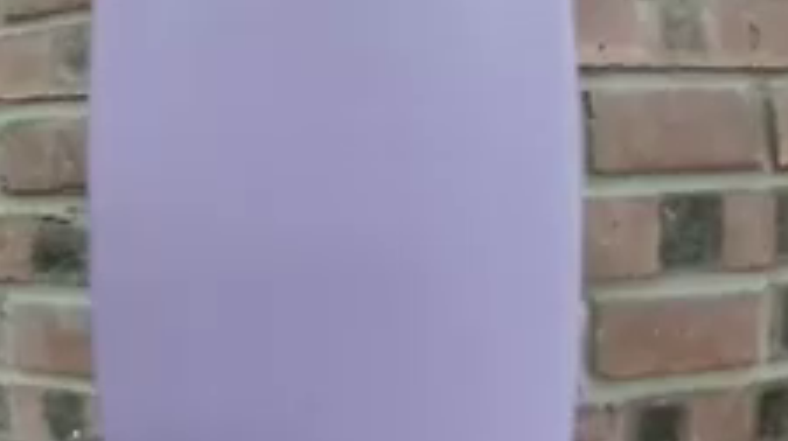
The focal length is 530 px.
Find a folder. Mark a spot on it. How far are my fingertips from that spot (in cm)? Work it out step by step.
Where the fingertips would meet: pixel (294, 406), depth ≈ 10.7 cm
Folder: pixel (330, 180), depth ≈ 6.1 cm
Ahead = object depth - fingertip depth = 6.1 - 10.7 = -4.6 cm
Right of the fingertips ≈ 0.7 cm
Down from the fingertips ≈ -5.0 cm
Distance = √(ahead² + right² + down²) = √((-4.6)² + 0.7² + (-5.0)²) = 6.8 cm
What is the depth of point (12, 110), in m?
0.320
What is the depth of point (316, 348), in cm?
6.0
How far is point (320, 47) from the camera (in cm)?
6.0
